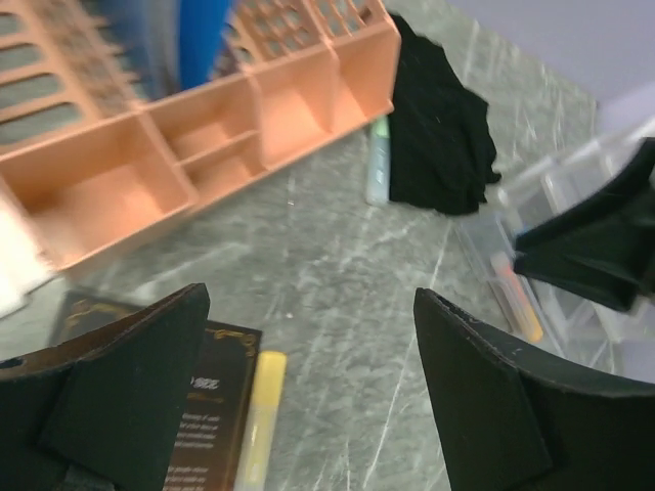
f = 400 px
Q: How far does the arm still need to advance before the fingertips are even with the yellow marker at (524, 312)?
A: Still 17.4 cm.
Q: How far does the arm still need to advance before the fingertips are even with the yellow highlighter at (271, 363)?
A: Still 5.3 cm.
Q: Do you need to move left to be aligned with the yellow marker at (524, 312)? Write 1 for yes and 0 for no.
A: 0
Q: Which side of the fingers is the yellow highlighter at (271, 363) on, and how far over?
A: From here, 3.9 cm left.
